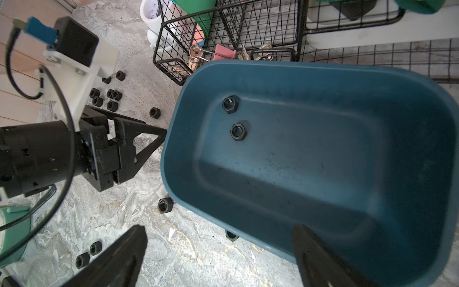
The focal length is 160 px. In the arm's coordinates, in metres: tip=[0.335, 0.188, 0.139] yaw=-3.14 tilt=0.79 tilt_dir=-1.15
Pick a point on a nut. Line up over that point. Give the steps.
Nut: pixel (238, 132)
Where the gripper would land: (258, 207)
Gap right in the picture: about -0.024 m
Gap up in the picture: about 0.096 m
Picture right, in the arm's axes = (cos(yaw), sin(yaw)) = (cos(-3.14), sin(-3.14)) = (-1.000, -0.002)
Picture up, in the arm's axes = (-sin(yaw), cos(yaw)) = (0.002, -1.000)
Move = gap right * picture right + gap up * picture up = -0.024 * (-1.000, -0.002) + 0.096 * (0.002, -1.000) = (0.024, -0.096) m
Goal = tip + move = (0.335, 0.188) + (0.024, -0.096) = (0.359, 0.092) m
Length of the move = sqrt(0.024^2 + (-0.096)^2) = 0.099 m
Lined up before moving (within 0.02 m)? 0.099 >= 0.02, so no
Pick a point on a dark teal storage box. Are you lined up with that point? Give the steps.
Dark teal storage box: pixel (343, 162)
Where the gripper would land: (258, 207)
Gap right in the picture: about 0.099 m
Gap up in the picture: about 0.051 m
Picture right, in the arm's axes = (cos(yaw), sin(yaw)) = (cos(-3.14), sin(-3.14)) = (-1.000, -0.002)
Picture up, in the arm's axes = (-sin(yaw), cos(yaw)) = (0.002, -1.000)
Move = gap right * picture right + gap up * picture up = 0.099 * (-1.000, -0.002) + 0.051 * (0.002, -1.000) = (-0.099, -0.051) m
Goal = tip + move = (0.335, 0.188) + (-0.099, -0.051) = (0.236, 0.137) m
Length of the move = sqrt((-0.099)^2 + (-0.051)^2) = 0.111 m
Lined up (within 0.02 m)? 0.111 >= 0.02, so no
